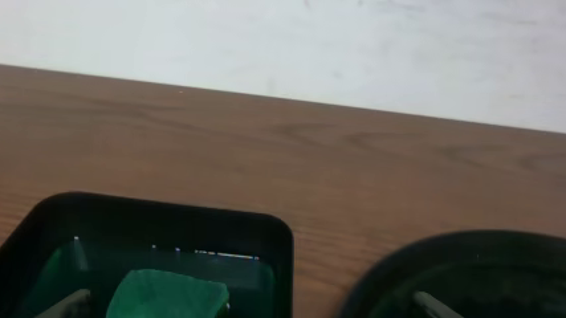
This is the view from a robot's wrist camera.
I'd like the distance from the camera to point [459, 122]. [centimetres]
The depth is 59.8 cm.
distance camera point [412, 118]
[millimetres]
It's roughly 591 mm from the lens.
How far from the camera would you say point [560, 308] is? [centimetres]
Looks like 32.8 cm.
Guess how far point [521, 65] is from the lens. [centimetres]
Depth: 56.2 cm.
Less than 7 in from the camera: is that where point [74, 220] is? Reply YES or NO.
NO
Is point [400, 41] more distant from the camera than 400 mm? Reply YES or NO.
YES
